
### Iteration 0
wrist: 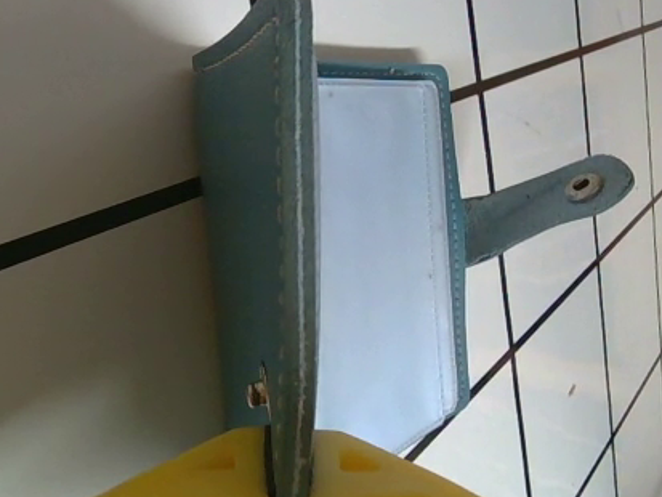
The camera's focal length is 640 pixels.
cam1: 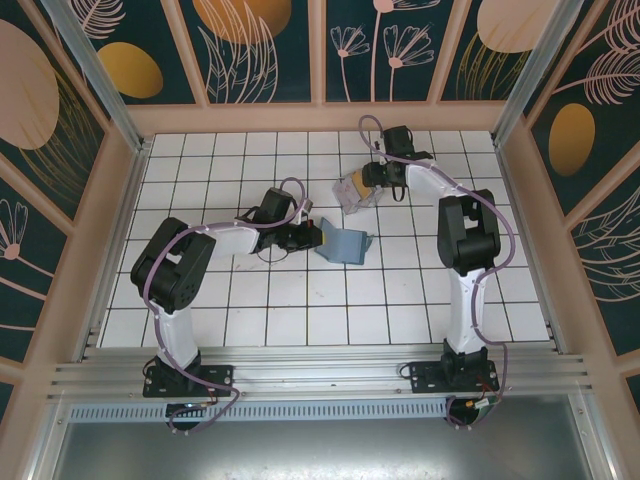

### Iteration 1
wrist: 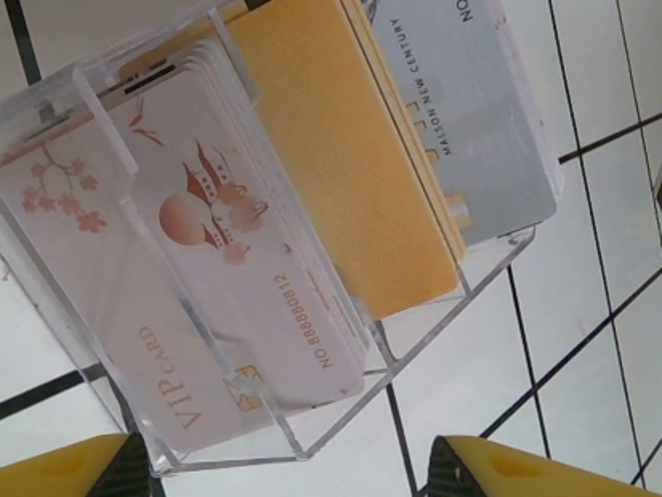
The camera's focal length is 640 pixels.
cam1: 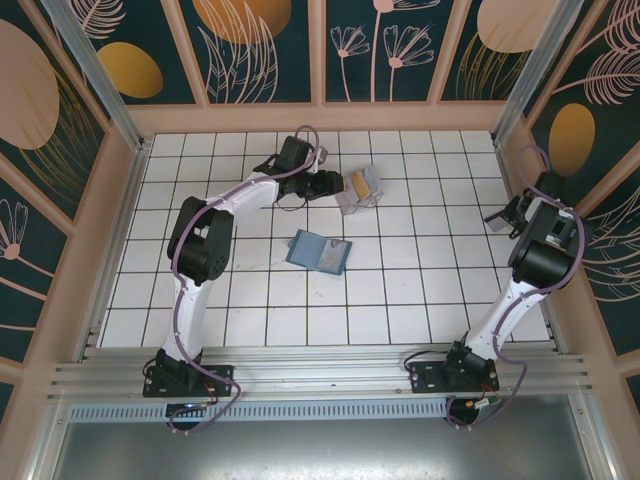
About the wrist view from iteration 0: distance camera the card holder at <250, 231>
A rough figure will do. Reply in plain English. The camera is 9 cm from the card holder at <250, 231>.
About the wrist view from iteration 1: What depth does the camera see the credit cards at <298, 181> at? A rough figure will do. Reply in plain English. Its depth is about 15 cm.
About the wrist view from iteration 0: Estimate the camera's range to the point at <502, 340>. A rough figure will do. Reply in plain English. It's about 24 cm away.
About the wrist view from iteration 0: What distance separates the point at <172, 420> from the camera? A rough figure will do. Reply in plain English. Estimated at 13 cm.
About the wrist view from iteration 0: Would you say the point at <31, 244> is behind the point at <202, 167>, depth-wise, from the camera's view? no
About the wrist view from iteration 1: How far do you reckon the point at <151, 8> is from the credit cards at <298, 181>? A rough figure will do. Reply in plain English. Around 7 cm, point to point.
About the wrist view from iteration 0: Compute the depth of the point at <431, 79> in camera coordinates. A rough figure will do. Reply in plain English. Around 16 cm.
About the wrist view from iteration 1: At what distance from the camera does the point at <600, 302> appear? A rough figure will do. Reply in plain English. Depth: 38 cm.
